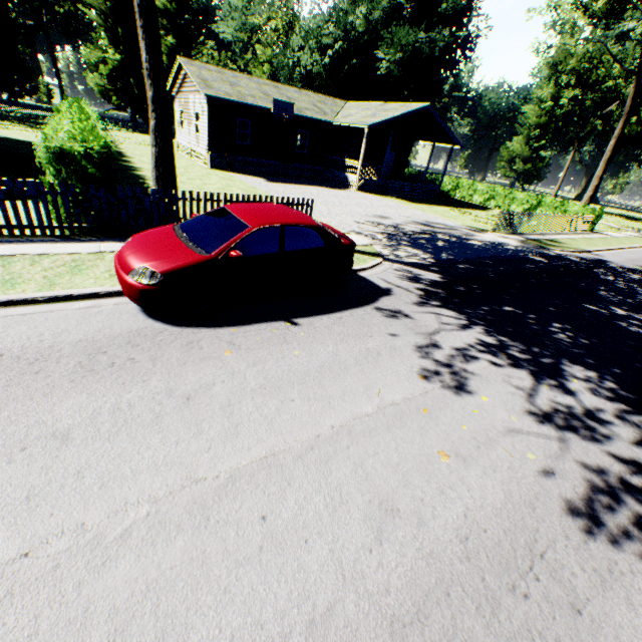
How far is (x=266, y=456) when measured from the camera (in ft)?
11.6

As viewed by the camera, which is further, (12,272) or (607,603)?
(12,272)

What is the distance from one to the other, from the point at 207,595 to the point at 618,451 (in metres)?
5.41

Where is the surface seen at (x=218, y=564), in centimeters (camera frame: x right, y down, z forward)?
(-83, 197, 261)

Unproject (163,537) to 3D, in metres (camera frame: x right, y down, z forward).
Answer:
(-1.33, 1.83, 2.71)

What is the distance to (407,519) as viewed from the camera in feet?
10.4

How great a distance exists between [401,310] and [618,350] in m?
5.02

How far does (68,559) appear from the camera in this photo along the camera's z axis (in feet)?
8.14

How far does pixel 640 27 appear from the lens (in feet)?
180

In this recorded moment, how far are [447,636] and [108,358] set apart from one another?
15.8 feet

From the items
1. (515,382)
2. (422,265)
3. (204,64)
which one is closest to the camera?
(515,382)

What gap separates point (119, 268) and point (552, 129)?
88.6 metres

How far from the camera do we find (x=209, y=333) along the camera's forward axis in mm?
5414

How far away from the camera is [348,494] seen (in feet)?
10.8

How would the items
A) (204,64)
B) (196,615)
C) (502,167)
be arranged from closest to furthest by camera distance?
1. (196,615)
2. (204,64)
3. (502,167)

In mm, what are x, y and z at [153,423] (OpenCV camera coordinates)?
(-1914, 1178, 3678)

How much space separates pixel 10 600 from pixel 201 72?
2913 cm

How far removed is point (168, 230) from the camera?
6211mm

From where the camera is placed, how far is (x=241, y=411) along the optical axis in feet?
13.2

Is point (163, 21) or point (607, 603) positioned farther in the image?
point (163, 21)

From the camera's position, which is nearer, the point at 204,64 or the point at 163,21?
the point at 204,64

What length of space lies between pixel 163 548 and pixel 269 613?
999 mm

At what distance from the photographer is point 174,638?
2.20 m
